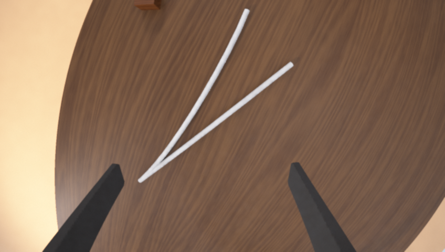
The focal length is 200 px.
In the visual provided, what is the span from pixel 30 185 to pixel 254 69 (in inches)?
70.43

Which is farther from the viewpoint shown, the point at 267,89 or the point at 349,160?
the point at 349,160

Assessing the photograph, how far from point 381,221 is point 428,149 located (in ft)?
0.564

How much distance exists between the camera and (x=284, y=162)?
9.90 inches

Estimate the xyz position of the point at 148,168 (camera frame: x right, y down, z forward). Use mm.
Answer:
(-99, 57, 255)

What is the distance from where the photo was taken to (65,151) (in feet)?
0.822

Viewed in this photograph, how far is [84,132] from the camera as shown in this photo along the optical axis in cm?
24.2

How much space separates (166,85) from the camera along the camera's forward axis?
0.739 feet

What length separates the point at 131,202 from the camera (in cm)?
27.2

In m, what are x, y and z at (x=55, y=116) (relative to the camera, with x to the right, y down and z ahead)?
(-0.937, -0.051, 0.870)

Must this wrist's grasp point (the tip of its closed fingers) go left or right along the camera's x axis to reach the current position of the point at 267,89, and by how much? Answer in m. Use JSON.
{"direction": "right", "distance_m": 0.062}

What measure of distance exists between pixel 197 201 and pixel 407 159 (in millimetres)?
371

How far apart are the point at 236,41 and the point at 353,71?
0.155 meters

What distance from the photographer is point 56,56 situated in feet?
2.563

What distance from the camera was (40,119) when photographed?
0.874 m

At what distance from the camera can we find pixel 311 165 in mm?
253

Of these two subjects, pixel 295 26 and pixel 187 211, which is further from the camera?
pixel 187 211

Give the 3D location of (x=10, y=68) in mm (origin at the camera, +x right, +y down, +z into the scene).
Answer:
(-1412, -379, 780)

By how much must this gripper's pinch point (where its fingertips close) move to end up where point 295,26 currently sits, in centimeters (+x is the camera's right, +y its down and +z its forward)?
(9.4, -14.0, 10.4)

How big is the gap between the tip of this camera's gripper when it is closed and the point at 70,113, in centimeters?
25.1

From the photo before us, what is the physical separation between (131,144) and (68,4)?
3.452ft

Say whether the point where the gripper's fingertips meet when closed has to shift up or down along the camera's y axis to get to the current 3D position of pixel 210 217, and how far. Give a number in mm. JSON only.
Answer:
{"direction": "down", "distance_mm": 107}

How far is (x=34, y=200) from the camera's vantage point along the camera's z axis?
105.6 centimetres

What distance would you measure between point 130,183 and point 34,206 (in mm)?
1748
